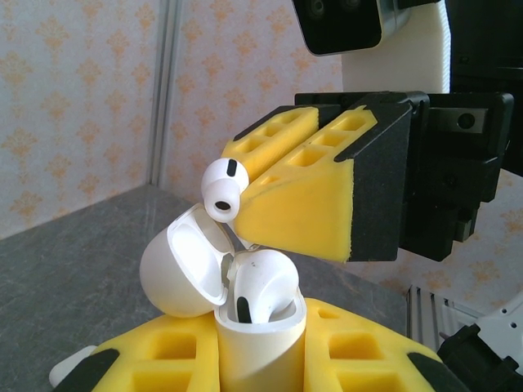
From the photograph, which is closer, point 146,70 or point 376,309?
point 376,309

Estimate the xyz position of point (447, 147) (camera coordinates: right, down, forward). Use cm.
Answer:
(7.7, -2.0, 12.9)

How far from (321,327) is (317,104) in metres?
0.118

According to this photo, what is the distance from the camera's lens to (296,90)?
2.307ft

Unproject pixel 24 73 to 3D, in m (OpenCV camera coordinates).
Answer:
(-0.391, -0.207, 0.536)

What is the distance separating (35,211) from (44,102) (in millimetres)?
218

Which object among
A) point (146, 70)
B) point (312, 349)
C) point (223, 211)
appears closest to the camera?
point (312, 349)

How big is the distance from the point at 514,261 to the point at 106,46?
925 mm

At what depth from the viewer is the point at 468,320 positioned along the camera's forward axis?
655mm

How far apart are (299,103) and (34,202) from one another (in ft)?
2.162

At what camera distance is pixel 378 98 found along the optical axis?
0.417 feet

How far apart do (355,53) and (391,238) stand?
9.2cm

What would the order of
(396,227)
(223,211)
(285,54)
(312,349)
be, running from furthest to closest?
(285,54) > (396,227) > (223,211) > (312,349)

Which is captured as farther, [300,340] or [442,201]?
[442,201]

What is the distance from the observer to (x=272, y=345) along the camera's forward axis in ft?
0.211

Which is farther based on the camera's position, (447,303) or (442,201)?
(447,303)

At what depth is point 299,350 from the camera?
0.223ft

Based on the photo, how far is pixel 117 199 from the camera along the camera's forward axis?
2.542ft

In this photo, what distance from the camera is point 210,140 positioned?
2.721 feet

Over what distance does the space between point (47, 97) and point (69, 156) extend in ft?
0.424

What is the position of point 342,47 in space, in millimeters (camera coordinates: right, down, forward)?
(36, -63, 135)

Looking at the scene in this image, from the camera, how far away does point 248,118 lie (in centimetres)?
76.8

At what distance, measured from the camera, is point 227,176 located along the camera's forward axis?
97 millimetres
